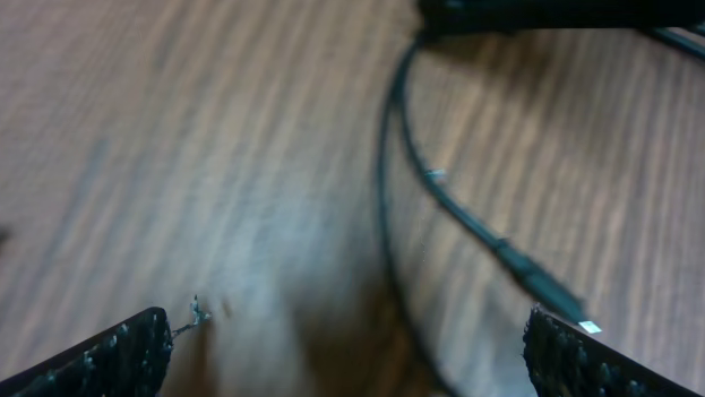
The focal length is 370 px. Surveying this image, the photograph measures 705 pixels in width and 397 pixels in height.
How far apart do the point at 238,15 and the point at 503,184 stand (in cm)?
12.4

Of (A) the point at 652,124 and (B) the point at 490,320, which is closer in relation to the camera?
(B) the point at 490,320

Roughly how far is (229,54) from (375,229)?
0.09 meters

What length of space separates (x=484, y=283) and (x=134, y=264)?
0.12 meters

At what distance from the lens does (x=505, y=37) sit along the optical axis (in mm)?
151

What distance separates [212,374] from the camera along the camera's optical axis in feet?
0.38

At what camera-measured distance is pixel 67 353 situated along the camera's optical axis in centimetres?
6.7

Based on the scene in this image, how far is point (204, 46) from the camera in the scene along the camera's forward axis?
14.4cm

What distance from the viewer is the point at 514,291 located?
0.418 feet

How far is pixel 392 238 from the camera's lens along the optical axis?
0.13 metres

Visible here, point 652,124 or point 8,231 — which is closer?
point 8,231

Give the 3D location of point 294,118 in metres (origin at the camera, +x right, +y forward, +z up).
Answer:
(-0.022, 0.139, 0.030)

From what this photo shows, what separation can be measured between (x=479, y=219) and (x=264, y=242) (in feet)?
0.25

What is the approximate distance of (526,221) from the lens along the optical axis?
0.13 meters

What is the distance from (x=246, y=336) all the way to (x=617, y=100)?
0.549ft

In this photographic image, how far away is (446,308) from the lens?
4.93 inches

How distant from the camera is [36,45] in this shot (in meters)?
0.14

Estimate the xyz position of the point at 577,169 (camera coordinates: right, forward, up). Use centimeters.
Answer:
(8.6, 13.9, 1.1)

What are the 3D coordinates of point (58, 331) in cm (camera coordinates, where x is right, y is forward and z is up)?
(-9.5, 11.8, -4.3)

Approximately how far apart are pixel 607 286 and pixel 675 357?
0.03 meters
